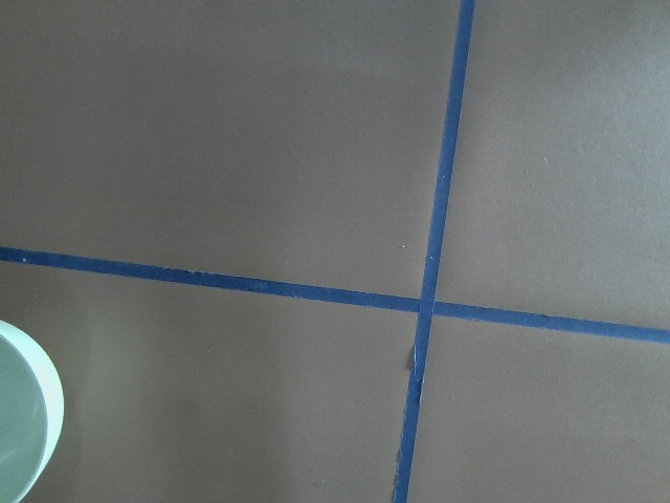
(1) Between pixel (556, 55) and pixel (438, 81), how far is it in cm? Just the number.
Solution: 8.7
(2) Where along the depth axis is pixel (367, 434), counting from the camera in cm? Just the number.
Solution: 34.9
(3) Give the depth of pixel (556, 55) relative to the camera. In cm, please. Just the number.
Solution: 34.6
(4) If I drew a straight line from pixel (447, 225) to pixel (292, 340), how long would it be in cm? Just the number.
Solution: 13.8
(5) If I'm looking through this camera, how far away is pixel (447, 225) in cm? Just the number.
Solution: 34.7
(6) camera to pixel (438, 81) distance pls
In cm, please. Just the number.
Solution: 34.4
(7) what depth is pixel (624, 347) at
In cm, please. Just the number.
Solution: 35.2
